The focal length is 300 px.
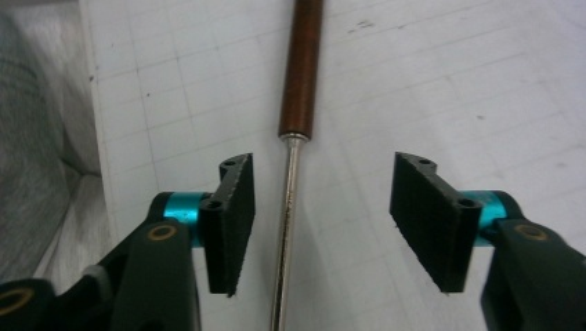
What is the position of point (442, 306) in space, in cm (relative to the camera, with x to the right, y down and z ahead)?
(6.6, 6.3, 13.2)

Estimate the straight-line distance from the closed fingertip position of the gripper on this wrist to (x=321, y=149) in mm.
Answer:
45

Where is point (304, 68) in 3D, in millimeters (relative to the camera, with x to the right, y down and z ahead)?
(6, -50, 153)

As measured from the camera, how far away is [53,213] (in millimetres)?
205

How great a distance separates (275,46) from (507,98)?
131mm

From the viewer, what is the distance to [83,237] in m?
0.21

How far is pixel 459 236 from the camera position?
6.8 cm

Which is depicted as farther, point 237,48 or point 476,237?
point 237,48

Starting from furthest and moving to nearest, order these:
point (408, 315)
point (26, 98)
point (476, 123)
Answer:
point (26, 98) → point (476, 123) → point (408, 315)

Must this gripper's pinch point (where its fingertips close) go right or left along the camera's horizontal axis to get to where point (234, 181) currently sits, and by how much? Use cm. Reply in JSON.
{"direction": "left", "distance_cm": 2.5}

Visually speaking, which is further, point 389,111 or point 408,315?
point 389,111

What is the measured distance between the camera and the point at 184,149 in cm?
15.6

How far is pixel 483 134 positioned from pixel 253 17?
14.4 cm

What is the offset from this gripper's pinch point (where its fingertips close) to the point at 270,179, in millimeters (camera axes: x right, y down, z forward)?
(-20, 1, 38)

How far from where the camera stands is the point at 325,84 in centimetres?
16.5

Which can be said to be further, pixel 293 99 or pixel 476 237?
pixel 293 99

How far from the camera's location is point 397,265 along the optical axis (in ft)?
0.45

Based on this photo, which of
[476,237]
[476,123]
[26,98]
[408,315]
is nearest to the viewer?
[476,237]

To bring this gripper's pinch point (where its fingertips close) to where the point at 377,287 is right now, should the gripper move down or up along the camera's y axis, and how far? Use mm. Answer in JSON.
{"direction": "down", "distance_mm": 49}

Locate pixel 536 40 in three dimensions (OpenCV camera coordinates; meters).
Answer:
(0.140, -0.072, 0.171)

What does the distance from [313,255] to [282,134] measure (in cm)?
5.9

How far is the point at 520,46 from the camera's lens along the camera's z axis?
0.17 metres

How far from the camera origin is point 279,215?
0.14 meters

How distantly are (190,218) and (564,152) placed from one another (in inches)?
7.15

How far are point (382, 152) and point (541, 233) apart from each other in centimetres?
9.2

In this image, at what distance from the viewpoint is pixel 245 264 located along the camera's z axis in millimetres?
139
